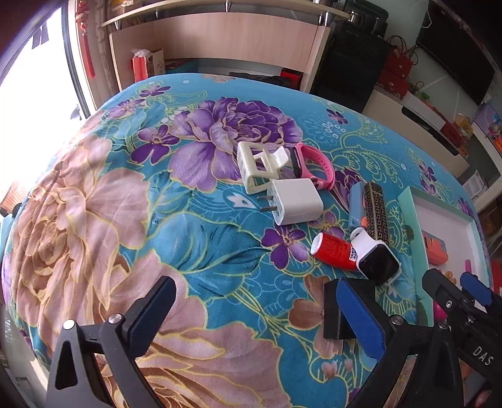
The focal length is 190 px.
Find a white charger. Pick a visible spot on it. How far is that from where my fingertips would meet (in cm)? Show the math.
Where the fingertips would meet: at (254, 271), depth ≈ 13.1 cm
White charger: at (295, 201), depth ≈ 16.8 cm
Forward = object depth - fingertip depth = 16.8 - 13.1 = 3.7 cm
Right of the fingertips ≈ 3.6 cm
Down from the fingertips ≈ -5.2 cm
Total distance = √(forward² + right² + down²) = √(3.7² + 3.6² + (-5.2)²) = 7.3 cm
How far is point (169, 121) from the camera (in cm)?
23.6
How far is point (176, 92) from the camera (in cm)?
28.8
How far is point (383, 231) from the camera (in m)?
0.159
